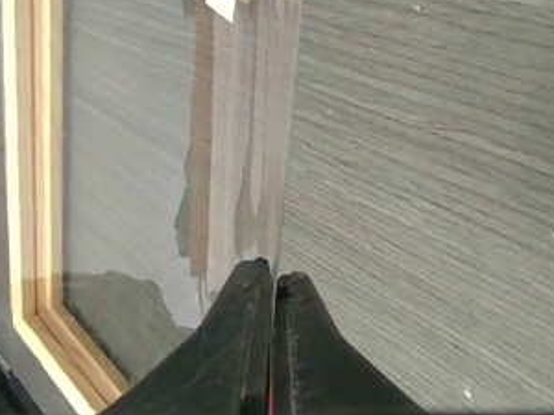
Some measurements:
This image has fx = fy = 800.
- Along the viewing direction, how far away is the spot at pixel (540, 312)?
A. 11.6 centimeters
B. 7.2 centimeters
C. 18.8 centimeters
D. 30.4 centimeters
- C.
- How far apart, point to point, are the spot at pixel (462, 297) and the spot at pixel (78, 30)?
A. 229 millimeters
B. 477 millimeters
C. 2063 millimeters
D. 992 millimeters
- A.
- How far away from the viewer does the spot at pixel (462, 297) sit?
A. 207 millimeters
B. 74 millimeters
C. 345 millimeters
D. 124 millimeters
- A.
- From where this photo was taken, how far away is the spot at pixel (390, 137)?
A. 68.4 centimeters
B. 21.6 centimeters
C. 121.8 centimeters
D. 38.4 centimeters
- B.
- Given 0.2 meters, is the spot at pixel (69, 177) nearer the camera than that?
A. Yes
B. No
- B.
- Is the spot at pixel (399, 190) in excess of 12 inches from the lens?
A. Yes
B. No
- B.
